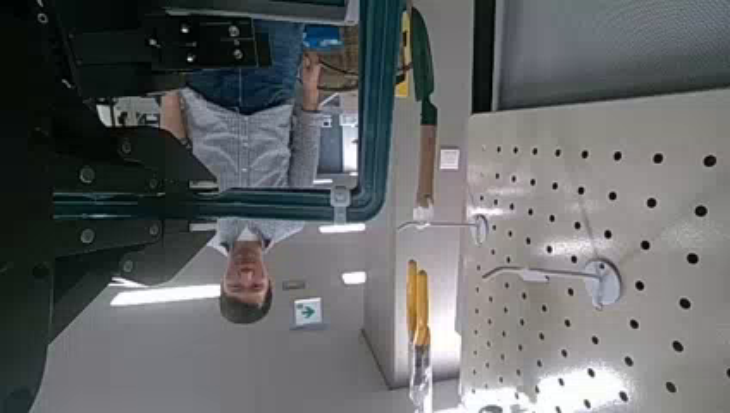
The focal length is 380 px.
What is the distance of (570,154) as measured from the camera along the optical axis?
30.5 cm

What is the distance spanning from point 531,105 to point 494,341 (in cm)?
26.7

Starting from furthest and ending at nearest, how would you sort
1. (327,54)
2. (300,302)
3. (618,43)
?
(300,302) > (327,54) > (618,43)

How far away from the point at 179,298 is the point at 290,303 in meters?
0.995

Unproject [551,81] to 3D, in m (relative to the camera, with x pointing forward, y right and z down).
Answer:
(0.360, 0.179, -0.126)

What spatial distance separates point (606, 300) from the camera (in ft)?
0.909

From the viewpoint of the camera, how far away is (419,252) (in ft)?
7.330

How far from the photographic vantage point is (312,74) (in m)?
1.514

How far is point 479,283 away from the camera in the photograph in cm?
45.6

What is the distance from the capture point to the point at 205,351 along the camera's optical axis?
3035mm

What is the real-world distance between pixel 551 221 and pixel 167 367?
335.1 centimetres

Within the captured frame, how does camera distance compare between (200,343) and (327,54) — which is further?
(200,343)

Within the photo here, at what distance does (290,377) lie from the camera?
2.930m

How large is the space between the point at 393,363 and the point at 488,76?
2.383 metres

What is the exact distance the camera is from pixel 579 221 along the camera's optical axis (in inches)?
11.87

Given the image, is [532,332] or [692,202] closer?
[692,202]

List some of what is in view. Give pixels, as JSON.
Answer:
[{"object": "person", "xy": [252, 155]}]

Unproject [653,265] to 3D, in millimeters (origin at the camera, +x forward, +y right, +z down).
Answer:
(243, 188, 36)
